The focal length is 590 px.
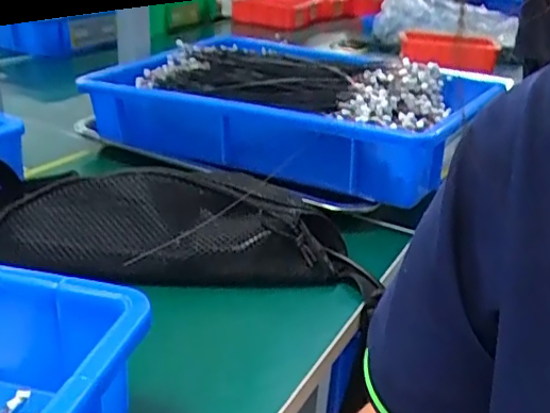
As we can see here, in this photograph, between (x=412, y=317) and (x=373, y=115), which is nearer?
(x=412, y=317)

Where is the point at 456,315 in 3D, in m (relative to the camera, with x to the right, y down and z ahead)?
(0.090, 0.054, 0.291)

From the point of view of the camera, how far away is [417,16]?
55.77 inches

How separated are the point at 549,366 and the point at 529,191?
0.253ft

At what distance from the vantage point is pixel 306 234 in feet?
1.555

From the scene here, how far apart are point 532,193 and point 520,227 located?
0.016 meters

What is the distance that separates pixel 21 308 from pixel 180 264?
13.5cm

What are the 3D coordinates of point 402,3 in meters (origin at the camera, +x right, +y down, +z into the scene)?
(0.311, -0.494, 1.429)

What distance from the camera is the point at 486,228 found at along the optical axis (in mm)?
269

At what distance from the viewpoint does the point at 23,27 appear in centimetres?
128.7

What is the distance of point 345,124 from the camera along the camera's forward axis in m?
0.533

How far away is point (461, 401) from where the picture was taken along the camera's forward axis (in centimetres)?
29.5

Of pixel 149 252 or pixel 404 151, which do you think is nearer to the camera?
pixel 149 252

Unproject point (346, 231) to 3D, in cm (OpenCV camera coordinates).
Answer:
(6.6, 2.3, 54.3)

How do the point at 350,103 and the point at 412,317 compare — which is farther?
the point at 350,103

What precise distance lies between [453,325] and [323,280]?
0.594 feet

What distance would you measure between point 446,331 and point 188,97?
0.400 m

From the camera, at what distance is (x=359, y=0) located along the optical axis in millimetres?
1849

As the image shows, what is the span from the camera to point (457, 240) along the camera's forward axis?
28.4cm

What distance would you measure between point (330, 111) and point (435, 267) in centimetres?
28.5

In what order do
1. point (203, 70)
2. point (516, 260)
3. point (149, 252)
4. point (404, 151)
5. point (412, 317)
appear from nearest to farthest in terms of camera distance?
point (516, 260) < point (412, 317) < point (149, 252) < point (404, 151) < point (203, 70)

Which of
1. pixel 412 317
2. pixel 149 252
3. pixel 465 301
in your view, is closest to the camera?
pixel 465 301

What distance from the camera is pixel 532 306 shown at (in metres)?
0.256
